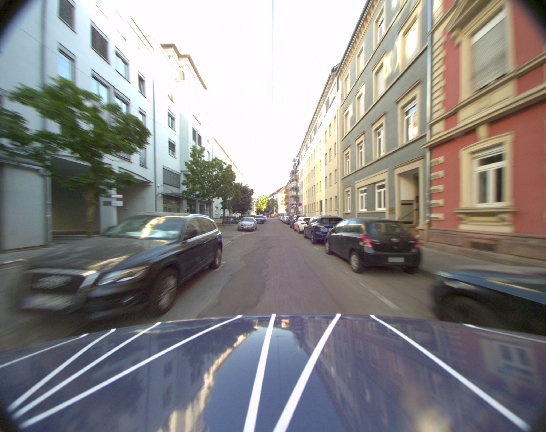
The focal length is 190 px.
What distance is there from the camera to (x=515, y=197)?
500cm

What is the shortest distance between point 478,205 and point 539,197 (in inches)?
61.0

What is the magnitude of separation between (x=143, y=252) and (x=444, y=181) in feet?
31.3

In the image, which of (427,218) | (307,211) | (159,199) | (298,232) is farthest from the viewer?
(307,211)

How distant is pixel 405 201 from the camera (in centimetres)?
995

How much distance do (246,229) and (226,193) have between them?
442 centimetres

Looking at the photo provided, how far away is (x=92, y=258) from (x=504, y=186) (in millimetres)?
9363

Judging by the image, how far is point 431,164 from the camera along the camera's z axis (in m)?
7.71

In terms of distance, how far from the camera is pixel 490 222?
5603 mm

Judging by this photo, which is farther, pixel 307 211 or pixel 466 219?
pixel 307 211

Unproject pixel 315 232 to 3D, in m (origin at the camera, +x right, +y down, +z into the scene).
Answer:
(2.07, 0.74, 9.60)

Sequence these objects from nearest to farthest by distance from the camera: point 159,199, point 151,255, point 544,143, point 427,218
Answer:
point 151,255
point 544,143
point 427,218
point 159,199

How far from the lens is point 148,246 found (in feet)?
11.6

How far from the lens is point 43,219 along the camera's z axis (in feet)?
27.6

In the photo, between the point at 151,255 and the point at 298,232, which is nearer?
the point at 151,255

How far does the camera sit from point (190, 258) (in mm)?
3984

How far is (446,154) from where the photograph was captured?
6976 mm

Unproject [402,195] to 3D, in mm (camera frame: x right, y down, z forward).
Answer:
(6655, -1156, 9961)

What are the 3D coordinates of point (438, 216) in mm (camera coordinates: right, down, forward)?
(6257, -45, 7292)

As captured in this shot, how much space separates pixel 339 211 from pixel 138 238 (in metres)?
16.8

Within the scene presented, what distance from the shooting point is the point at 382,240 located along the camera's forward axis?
4772mm

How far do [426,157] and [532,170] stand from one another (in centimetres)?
366

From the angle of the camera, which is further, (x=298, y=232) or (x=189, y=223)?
(x=298, y=232)
